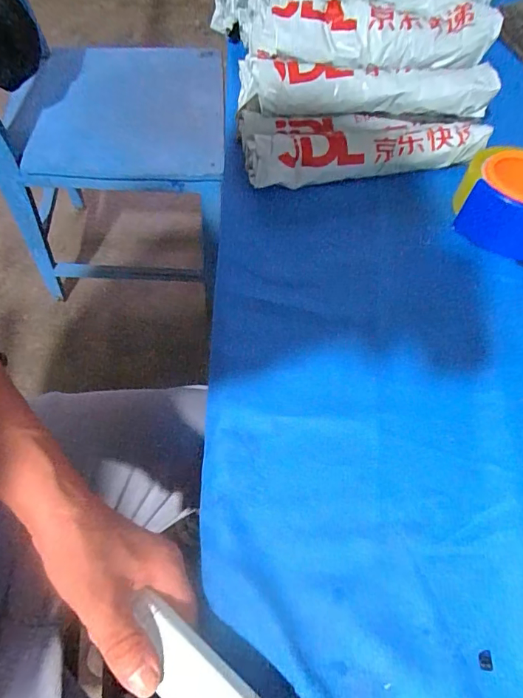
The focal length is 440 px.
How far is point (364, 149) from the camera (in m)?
0.47
